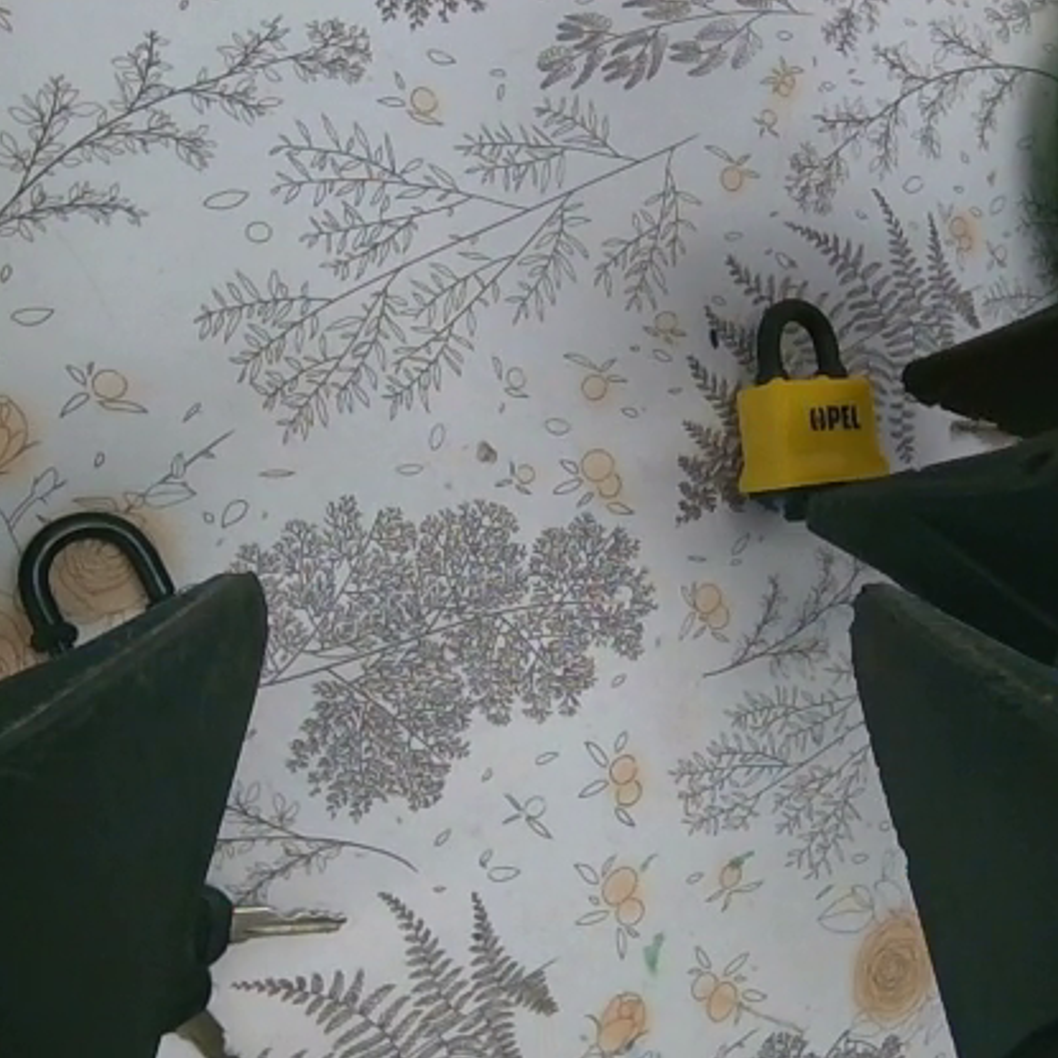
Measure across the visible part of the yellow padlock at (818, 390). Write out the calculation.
Real size ≈ 4.5 cm
Opposite edges: (738, 405), (869, 382)
Apparent size = √((869 - 738)² + (405 - 382)²) = 133 px
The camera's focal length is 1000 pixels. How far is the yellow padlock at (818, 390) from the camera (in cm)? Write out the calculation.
Depth = focal length · real size / apparent size = 1000 · 4.5 / 133 = 33.8 cm
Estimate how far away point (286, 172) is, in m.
0.266
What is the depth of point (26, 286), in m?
0.238
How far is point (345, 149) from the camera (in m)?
0.273
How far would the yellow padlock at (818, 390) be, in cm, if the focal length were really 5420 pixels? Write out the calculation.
Depth = focal length · real size / apparent size = 5420 · 4.5 / 133 = 183.4 cm
